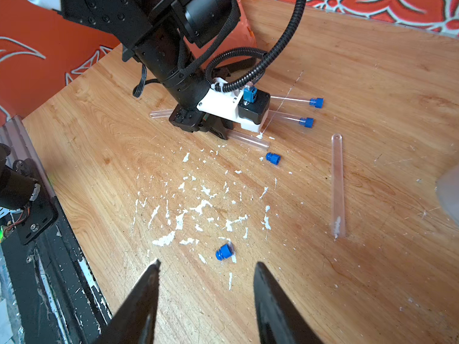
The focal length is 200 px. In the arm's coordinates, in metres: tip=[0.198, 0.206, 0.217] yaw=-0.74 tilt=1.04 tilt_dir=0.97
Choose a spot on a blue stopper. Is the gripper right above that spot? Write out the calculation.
Blue stopper: at (272, 157)
Going straight down, the gripper lands at: (242, 289)
Offset right in the picture ≈ 0.062 m
Offset up in the picture ≈ 0.169 m
Picture right, in the arm's axes = (cos(yaw), sin(yaw)) = (cos(-0.74), sin(-0.74)) = (0.738, -0.674)
Picture up, in the arm's axes = (-sin(yaw), cos(yaw)) = (0.674, 0.738)
Move = offset right × picture right + offset up × picture up = 0.062 × (0.738, -0.674) + 0.169 × (0.674, 0.738) = (0.160, 0.083) m
New position = tip + move = (0.198, 0.206) + (0.160, 0.083) = (0.358, 0.289) m
Length of the move = √(0.160² + 0.083²) = 0.180 m
Lined up (within 0.02 m)? 0.180 ≥ 0.02, so no
